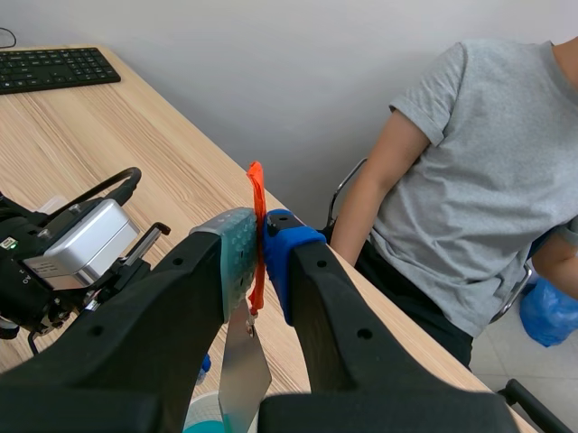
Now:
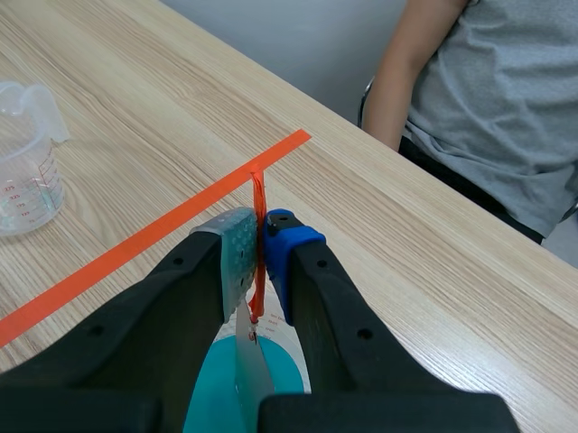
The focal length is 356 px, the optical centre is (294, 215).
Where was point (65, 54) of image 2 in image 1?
[92, 150]
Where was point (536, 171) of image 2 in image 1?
[467, 282]
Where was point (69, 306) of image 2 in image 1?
hidden
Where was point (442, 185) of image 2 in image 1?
[383, 301]
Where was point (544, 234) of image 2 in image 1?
[473, 335]
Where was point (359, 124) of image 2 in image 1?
[331, 212]
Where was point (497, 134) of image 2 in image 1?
[438, 251]
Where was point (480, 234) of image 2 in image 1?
[407, 347]
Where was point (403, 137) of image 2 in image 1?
[364, 238]
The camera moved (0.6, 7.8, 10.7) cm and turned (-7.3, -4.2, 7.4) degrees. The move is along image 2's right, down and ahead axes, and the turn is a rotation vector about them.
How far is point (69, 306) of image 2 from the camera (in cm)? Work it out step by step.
Same point in image 1: hidden, so can't triangulate
Estimated depth ≈ 27.7 cm
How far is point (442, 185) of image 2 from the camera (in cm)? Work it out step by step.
Same point in image 1: (383, 301)
Lens distortion: small
Corrected for the turn = (383, 301) rotated by (7.3, 4.2, -7.4) degrees = (417, 242)
Shift in y = 242 − 185 = 57 px
Pixels from centre = 242 − 215 = 27 px
Depth = (focal length × move down − pixels from centre × move ahead) / shift = (356 × 7.8 − 27 × 10.7) / 57 = (2776.8 − 288.9) / 57 = 2487.9 / 57 = 43.6 cm
